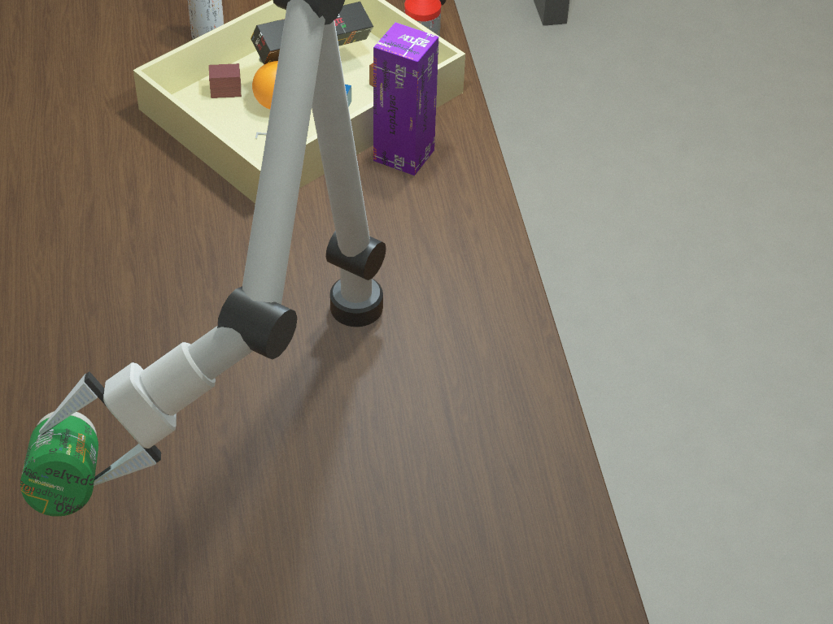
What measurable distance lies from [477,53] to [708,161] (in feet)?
2.149

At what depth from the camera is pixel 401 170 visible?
2203 millimetres

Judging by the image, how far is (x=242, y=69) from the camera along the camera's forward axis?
7.725ft

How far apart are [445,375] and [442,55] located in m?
0.607

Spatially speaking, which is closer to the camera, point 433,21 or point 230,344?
point 230,344

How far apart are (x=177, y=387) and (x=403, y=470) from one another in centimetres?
44.6

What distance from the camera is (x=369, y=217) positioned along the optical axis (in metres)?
2.137

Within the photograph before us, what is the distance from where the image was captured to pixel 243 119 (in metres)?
2.272

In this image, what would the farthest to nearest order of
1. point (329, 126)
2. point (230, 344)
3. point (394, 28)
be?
1. point (394, 28)
2. point (329, 126)
3. point (230, 344)

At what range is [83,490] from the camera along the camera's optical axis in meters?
1.457

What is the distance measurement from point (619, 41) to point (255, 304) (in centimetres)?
250.0

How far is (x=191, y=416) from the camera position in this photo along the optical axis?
188.4cm

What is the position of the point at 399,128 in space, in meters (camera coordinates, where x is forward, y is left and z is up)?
(2.147, 0.024, 0.263)

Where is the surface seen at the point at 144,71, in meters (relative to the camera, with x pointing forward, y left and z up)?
(2.239, 0.407, 0.361)

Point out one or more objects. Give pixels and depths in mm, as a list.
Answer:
- box (404, 97): 2101 mm

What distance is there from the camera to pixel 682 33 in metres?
3.800

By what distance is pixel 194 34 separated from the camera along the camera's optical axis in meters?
2.389

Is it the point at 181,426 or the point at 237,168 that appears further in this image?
the point at 237,168
